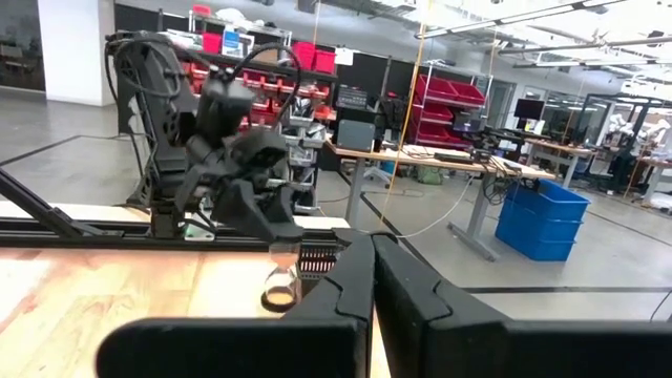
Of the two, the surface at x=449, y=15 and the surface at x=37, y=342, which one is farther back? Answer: The surface at x=449, y=15.
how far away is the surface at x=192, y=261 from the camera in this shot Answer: Around 0.57 meters.
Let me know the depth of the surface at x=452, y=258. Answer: Around 2.74 meters.
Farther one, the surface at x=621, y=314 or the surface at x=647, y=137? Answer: The surface at x=647, y=137.
